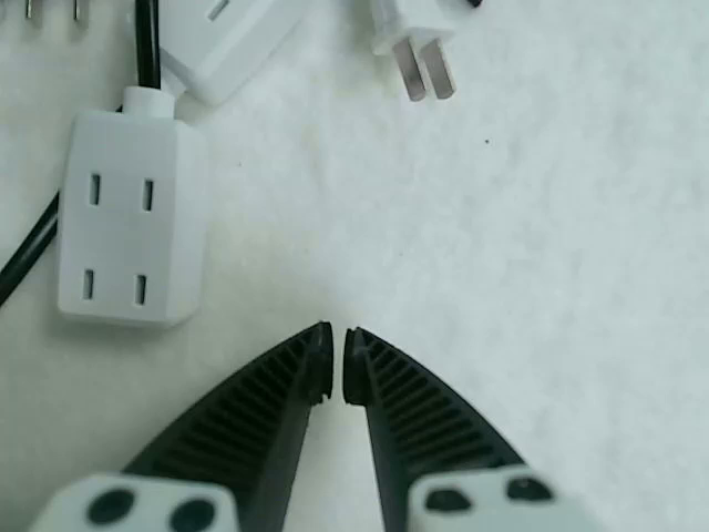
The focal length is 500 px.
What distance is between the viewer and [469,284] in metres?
0.152

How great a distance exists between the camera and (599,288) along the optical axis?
155 millimetres

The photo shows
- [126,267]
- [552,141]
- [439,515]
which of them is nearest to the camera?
[439,515]

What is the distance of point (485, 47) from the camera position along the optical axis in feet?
0.520

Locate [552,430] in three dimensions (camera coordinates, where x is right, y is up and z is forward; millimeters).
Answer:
(56, -49, 151)

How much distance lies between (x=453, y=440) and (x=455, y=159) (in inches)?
3.60

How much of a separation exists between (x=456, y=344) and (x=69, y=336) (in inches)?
4.39

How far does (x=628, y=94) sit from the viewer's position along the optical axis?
0.160m

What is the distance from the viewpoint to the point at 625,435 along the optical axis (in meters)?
0.152

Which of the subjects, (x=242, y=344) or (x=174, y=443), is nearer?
(x=174, y=443)

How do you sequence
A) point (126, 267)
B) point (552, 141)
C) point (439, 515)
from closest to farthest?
point (439, 515) → point (126, 267) → point (552, 141)

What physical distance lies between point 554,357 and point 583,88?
0.280ft

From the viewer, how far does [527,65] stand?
0.159 meters

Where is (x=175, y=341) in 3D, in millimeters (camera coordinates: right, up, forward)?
(-54, -22, 144)

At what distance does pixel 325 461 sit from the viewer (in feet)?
0.468

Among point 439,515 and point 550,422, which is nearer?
point 439,515

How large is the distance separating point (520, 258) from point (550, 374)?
36mm

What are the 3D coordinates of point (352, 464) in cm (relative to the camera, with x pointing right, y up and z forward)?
(-0.3, -5.7, 14.4)

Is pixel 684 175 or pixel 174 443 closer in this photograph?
pixel 174 443

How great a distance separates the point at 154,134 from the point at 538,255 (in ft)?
0.381

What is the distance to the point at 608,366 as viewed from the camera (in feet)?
0.502

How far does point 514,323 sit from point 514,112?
0.066m

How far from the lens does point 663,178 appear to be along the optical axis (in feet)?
0.521
